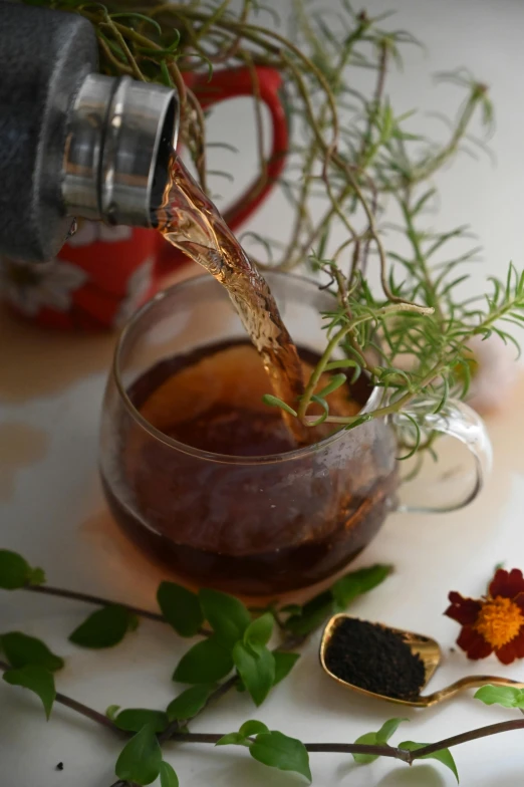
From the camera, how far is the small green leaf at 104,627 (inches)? about 16.6 in
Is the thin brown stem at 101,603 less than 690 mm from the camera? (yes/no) yes
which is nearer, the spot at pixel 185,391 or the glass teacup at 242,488 the glass teacup at 242,488
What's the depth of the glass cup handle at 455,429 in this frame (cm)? about 41.3 cm
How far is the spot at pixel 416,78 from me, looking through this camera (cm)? about 62.8 cm
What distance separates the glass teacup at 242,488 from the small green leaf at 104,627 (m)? about 0.068 m
